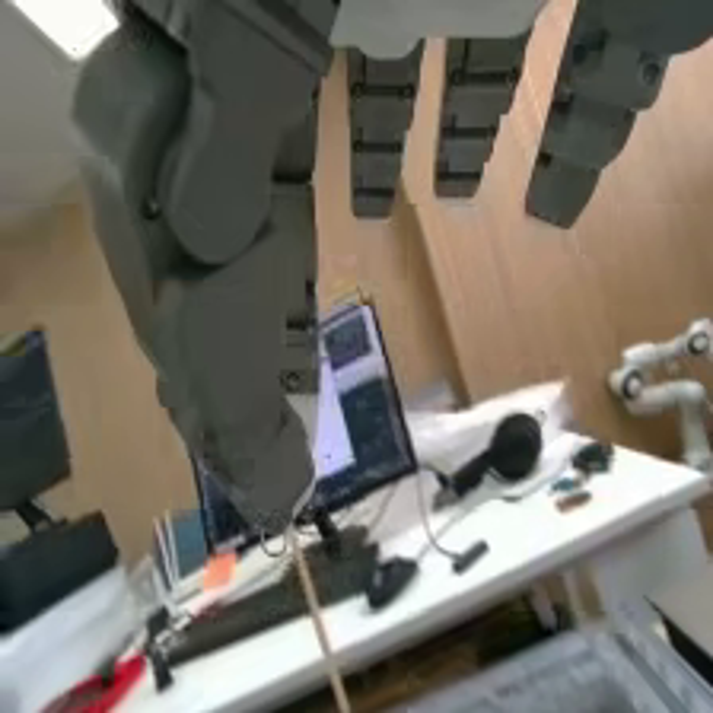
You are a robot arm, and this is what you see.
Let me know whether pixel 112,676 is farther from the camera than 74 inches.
nope
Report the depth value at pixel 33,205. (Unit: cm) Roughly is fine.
277
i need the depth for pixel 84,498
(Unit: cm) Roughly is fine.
288
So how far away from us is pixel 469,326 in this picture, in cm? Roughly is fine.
246
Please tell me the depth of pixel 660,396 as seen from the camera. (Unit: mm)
2239
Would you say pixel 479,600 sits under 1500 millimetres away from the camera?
yep
